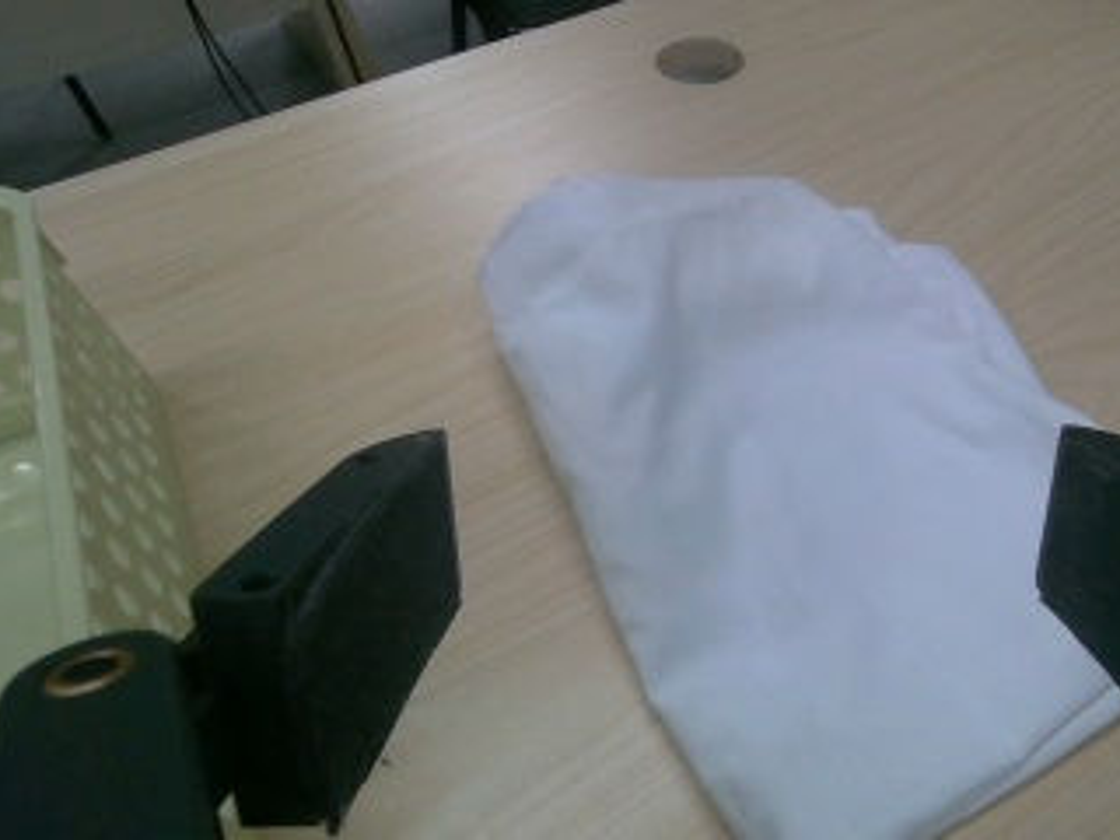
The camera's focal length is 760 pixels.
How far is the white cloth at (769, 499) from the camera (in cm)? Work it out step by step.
Physical size ≈ 15.7 cm
Edges: (599, 571), (1041, 385)
Size in pixels = √((1041 - 599)² + (571 - 385)²) = 480 px
Distance from the camera = focal length × physical size / size in pixels = 760 × 15.7 / 480 = 24.9 cm
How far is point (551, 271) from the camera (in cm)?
26.3
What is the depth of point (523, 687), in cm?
22.4
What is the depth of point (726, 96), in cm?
40.3
